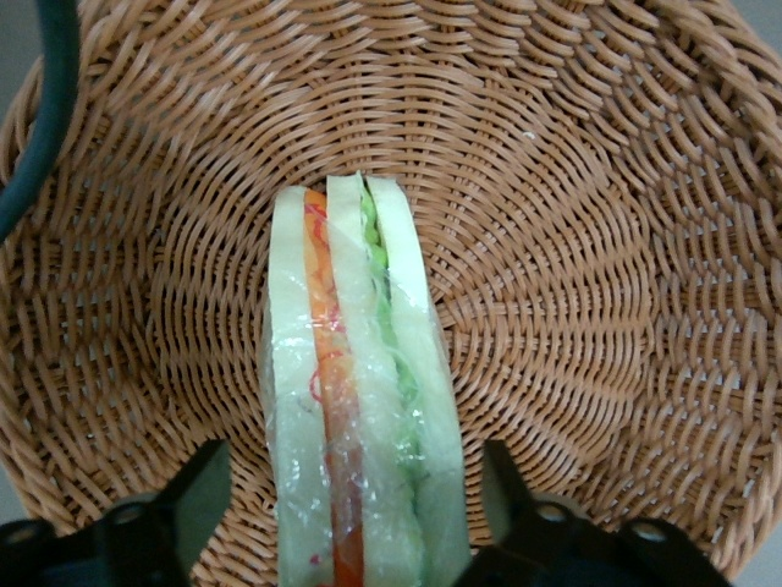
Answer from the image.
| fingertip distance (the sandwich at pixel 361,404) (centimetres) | 4.5 |
